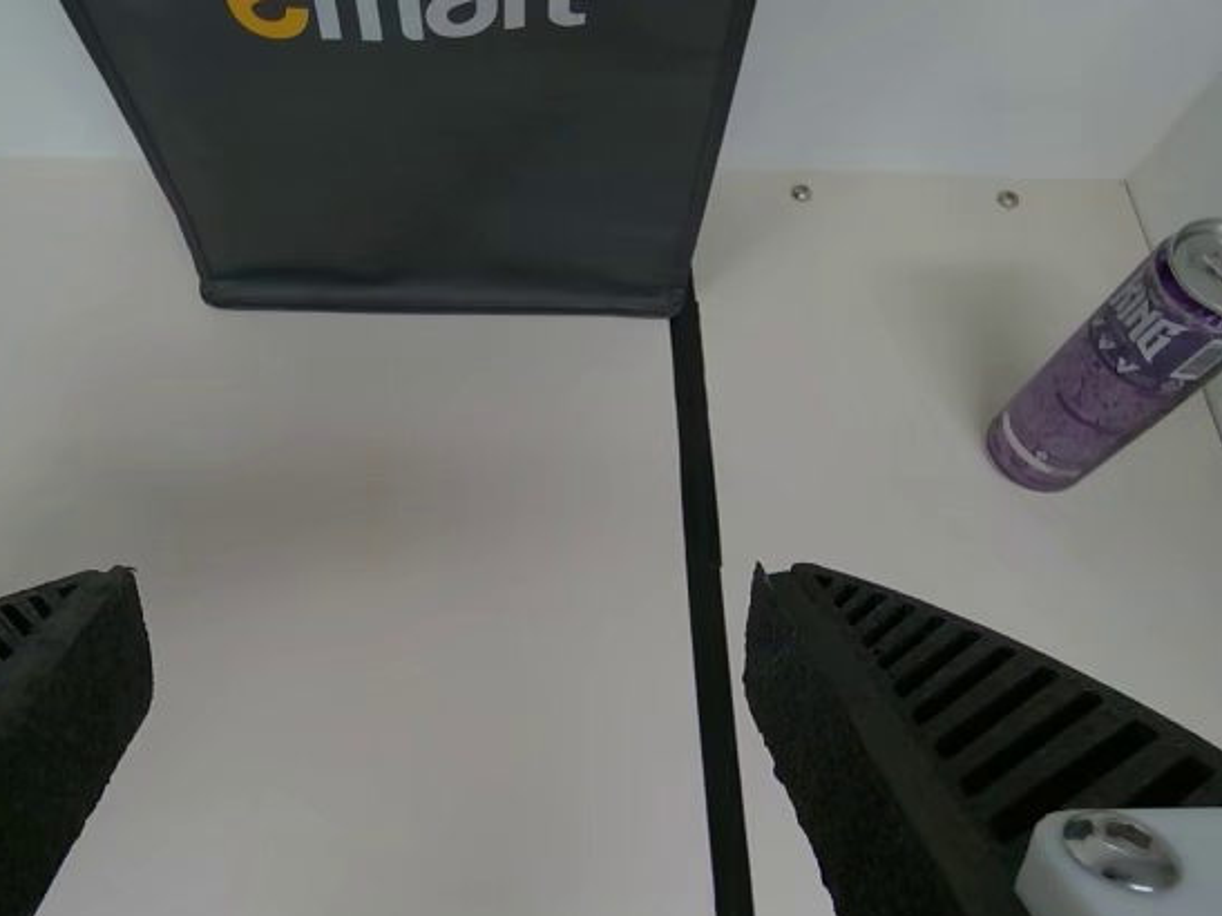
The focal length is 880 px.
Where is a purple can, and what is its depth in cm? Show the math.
Location: (1147, 351)
Edge pixels: (1088, 322), (1176, 405)
Apparent size = √((1176 − 1088)² + (405 − 322)²) = 121 px
Physical size ≈ 5.6 cm
Distance = focal length × physical size ÷ apparent size = 880 × 5.6 ÷ 121 = 40.7 cm
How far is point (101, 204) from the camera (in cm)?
56.9
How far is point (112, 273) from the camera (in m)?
0.546
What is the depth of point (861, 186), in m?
0.592
